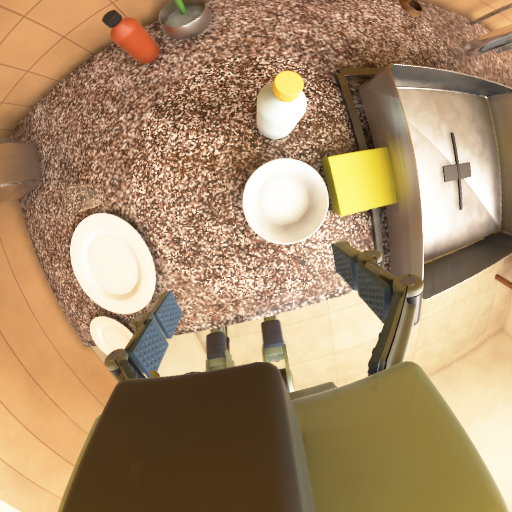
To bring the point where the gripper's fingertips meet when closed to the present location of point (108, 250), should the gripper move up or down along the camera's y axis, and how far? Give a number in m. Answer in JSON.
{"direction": "up", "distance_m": 0.034}

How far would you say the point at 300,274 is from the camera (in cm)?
48.4

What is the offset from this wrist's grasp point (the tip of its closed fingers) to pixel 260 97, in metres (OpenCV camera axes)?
(0.008, -0.227, 0.076)

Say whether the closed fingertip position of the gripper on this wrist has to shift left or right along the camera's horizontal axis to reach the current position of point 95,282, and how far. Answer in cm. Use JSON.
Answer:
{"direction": "left", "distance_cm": 41.3}

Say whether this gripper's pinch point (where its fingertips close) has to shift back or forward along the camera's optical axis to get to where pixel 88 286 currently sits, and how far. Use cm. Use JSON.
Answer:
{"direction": "forward", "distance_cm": 31.0}

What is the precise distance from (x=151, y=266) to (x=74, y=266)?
0.24 metres

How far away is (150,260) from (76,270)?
0.797 ft

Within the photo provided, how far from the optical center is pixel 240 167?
40.9 centimetres

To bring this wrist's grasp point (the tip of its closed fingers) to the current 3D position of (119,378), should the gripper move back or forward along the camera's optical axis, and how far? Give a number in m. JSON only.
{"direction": "back", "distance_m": 0.076}

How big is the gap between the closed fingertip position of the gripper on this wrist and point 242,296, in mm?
339

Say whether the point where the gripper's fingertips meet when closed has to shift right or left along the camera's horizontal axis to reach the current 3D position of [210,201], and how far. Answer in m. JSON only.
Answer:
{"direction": "left", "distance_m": 0.087}

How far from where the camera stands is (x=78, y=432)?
38.5cm

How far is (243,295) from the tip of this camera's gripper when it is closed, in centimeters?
33.8

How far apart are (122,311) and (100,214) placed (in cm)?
24.8

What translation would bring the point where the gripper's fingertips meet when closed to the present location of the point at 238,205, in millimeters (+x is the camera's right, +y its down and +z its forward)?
(-32, -119, 263)

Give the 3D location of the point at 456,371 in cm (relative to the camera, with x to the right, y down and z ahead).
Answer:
(254.0, 146.3, 181.8)

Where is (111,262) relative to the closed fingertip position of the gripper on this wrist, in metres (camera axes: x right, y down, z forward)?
(-0.343, -0.006, 0.299)

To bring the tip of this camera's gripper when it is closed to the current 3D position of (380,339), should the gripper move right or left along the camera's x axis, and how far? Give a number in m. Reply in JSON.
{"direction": "right", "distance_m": 0.047}

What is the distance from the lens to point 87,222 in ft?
1.39

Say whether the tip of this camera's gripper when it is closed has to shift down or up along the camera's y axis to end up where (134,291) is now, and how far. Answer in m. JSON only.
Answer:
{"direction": "down", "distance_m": 0.064}
